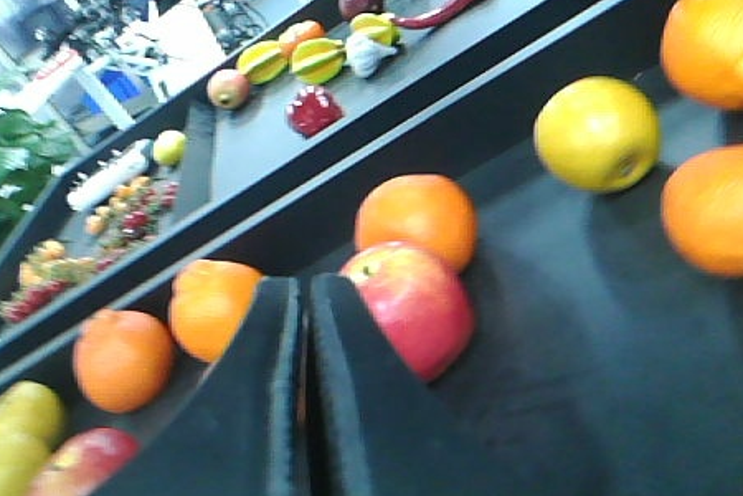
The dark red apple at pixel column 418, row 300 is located 42.6 cm from the end effector's fingertips.
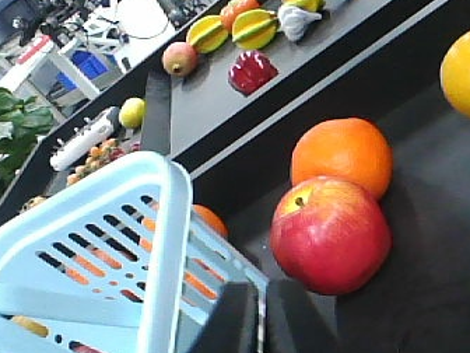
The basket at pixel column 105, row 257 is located 36.9 cm from the end effector's fingertips.
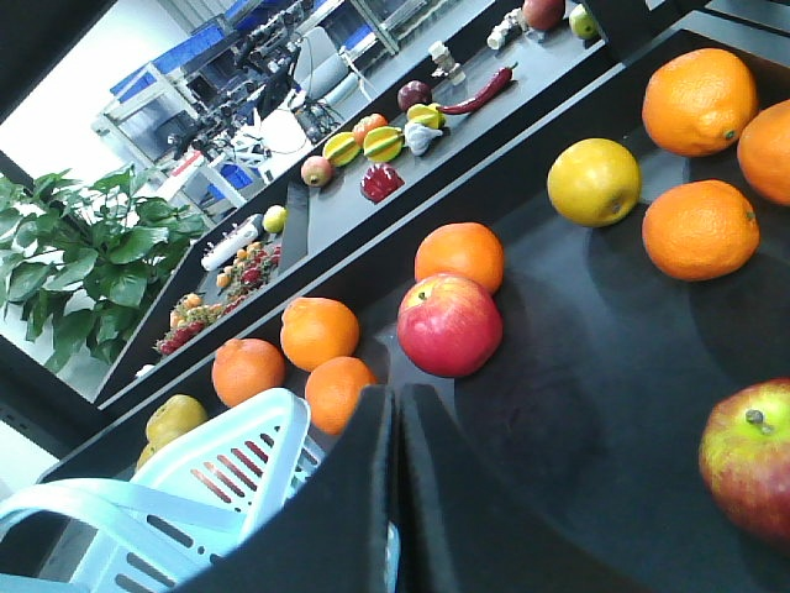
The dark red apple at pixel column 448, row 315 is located 41.0 cm from the end effector's fingertips.
